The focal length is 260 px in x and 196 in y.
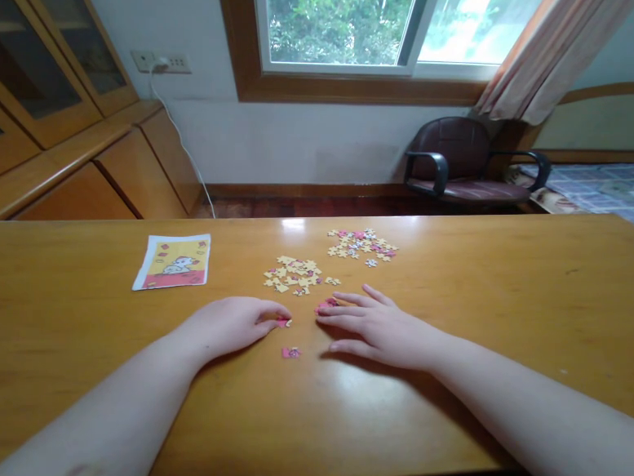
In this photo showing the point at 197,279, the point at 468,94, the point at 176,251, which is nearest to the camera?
the point at 197,279

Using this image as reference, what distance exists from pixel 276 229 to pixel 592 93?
1961mm

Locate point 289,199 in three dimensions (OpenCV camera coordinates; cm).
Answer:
(-20.7, -36.3, 188.9)

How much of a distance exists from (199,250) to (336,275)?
0.254 m

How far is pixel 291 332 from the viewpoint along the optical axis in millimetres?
331

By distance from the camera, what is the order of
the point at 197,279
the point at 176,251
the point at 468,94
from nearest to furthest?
1. the point at 197,279
2. the point at 176,251
3. the point at 468,94

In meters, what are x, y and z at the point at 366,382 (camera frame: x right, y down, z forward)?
(0.057, 0.225, 0.279)

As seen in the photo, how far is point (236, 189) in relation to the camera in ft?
6.074

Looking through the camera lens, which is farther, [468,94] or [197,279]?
[468,94]

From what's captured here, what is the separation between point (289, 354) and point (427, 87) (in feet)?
5.865

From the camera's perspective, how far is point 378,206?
189.8 cm

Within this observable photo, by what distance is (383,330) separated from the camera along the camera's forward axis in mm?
270

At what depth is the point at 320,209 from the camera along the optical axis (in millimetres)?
1874

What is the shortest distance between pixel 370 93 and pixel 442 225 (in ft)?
4.275

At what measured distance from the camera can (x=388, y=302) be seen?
12.98 inches

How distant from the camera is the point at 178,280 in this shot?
395 millimetres

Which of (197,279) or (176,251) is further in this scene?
(176,251)

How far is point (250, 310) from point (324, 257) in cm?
20.1

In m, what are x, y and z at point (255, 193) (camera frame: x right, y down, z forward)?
(-0.447, -0.419, 1.860)

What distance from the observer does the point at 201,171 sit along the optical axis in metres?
1.685

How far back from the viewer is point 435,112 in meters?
1.592

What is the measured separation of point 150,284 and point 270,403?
11.24 inches
